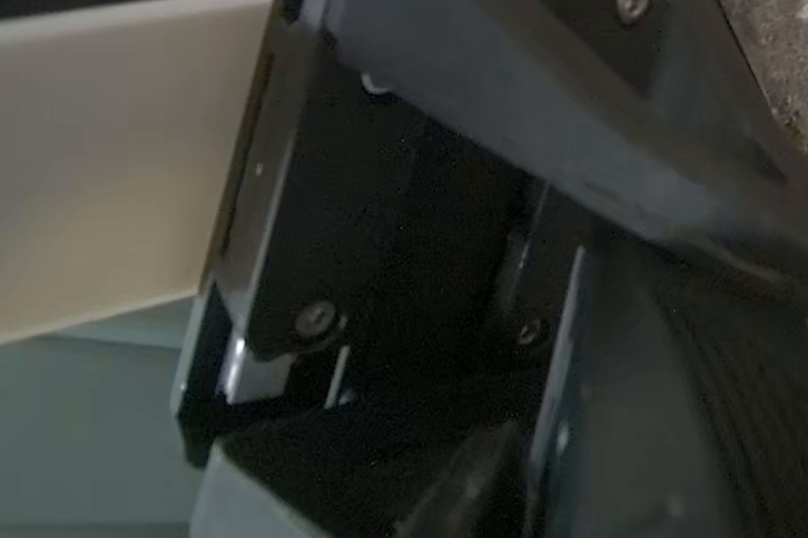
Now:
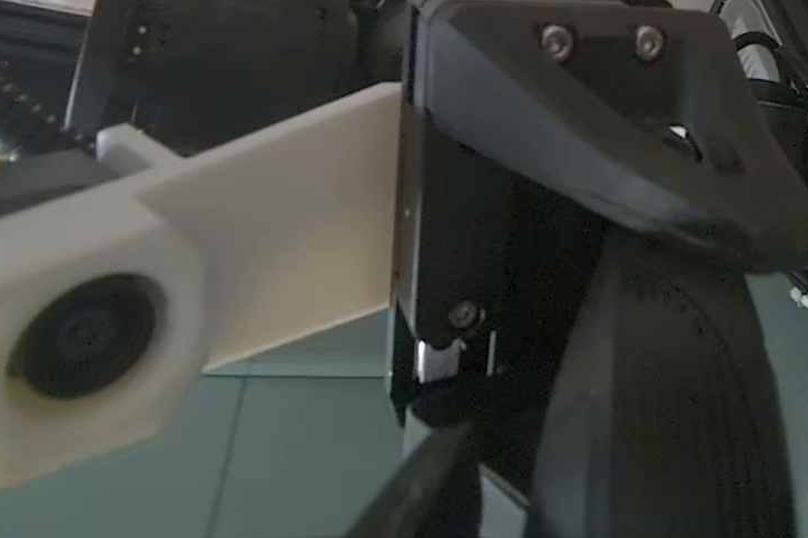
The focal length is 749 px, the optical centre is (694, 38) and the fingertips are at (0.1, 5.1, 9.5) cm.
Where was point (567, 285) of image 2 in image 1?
[454, 305]
